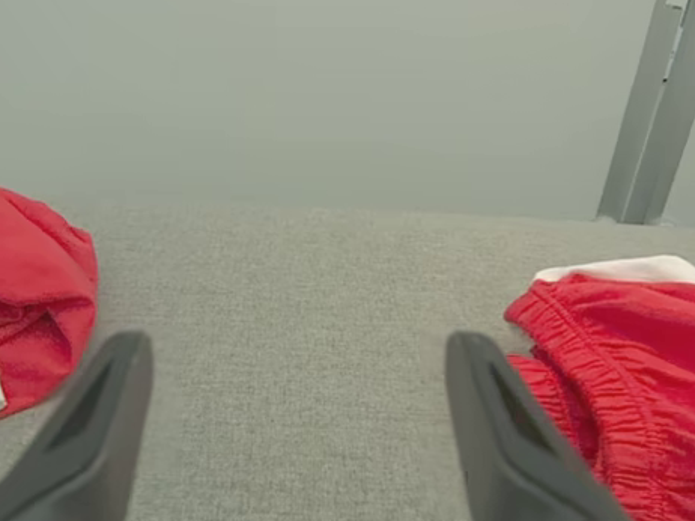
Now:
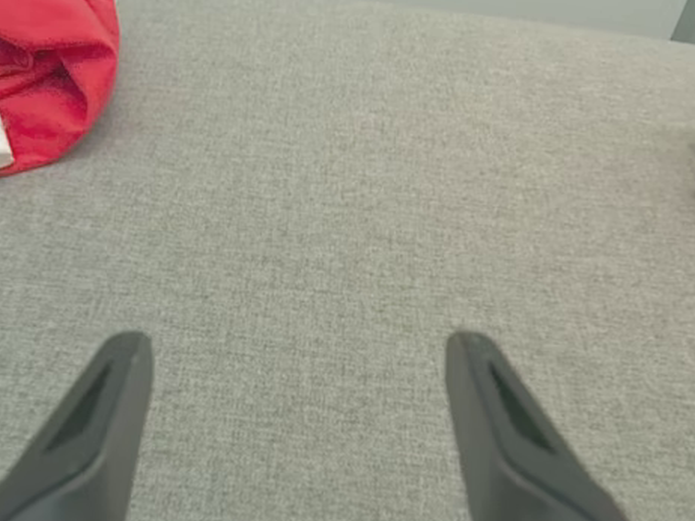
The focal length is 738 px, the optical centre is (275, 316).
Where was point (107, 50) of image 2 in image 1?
[88, 299]
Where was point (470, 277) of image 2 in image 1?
[416, 488]
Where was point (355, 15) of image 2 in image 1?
[306, 228]
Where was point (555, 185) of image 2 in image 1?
hidden
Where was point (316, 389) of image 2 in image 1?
out of view
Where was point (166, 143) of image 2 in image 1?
hidden
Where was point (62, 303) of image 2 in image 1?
out of view
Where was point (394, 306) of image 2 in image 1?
out of view
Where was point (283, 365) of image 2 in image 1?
out of view
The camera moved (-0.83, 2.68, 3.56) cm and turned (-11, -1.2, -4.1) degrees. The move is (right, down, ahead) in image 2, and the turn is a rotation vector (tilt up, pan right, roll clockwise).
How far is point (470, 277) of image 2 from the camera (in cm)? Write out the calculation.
Match in image 1: (416, 488)
Lens distortion: small
Corrected for the turn = (416, 488) rotated by (11, 1.2, 4.1) degrees = (421, 354)
Disparity in y = 354 − 277 = 77 px
Pixels from centre = 354 − 316 = 38 px
Depth = (focal length × move down − pixels from centre × move ahead) / disparity = (738 × 2.68 − 38 × 3.56) / 77 = (1977.84 − 135.28) / 77 = 1842.56 / 77 = 23.9 cm
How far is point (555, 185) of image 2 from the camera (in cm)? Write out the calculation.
Match in image 1: hidden, so can't triangulate
Depth ≈ 27.7 cm
